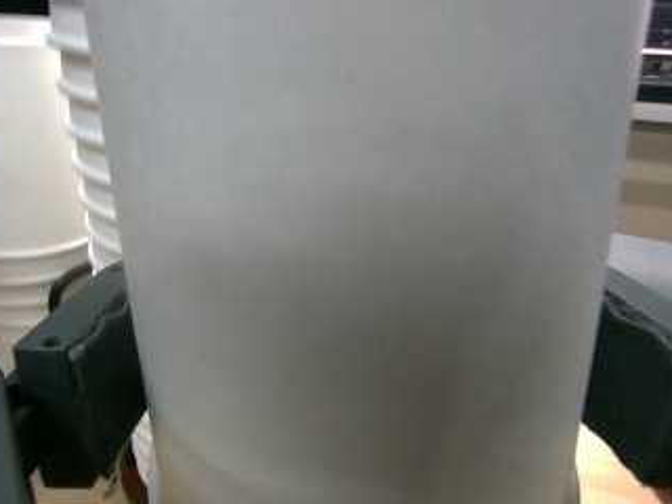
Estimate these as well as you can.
Which is nearer to us in this shot, the point at (274, 292) or the point at (603, 349)?
=> That's the point at (274, 292).
Which is nearer to us in this shot, the point at (662, 166) or the point at (177, 169)?
=> That's the point at (177, 169).
Which is nearer to us in this shot, the point at (225, 194) or the point at (24, 143)?
=> That's the point at (225, 194).
If I'm looking through this camera, how far away is the point at (460, 215)?
=> About 4.6 cm.
what is distance between the point at (24, 143) and the point at (274, 292)
=> Looks like 22.4 cm.
Estimate the distance that separates the point at (662, 166) and the point at (603, 349).
=> I'd say 163.0 cm.
